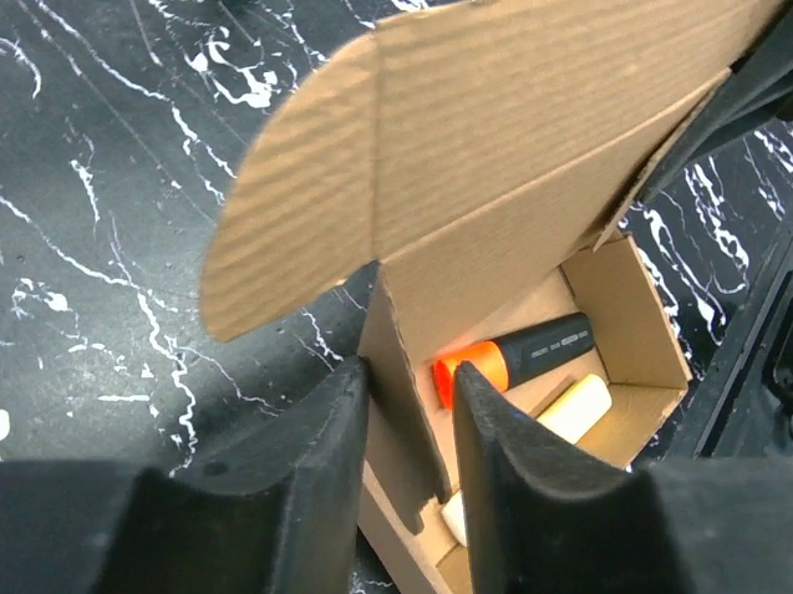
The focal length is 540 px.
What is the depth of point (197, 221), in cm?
23.9
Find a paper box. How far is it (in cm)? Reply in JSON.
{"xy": [447, 161], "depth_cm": 11.1}
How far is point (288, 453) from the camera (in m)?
0.080
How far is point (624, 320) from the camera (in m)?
0.302
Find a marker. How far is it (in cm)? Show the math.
Position in the image: (524, 354)
Opposite edges: (506, 336), (522, 383)
Span in pixels = √((522 - 506)² + (383 - 336)²) = 50 px
True span ≈ 2.6 cm
Distance from the camera = focal length × true span / span in pixels = 540 × 2.6 / 50 = 28.1 cm
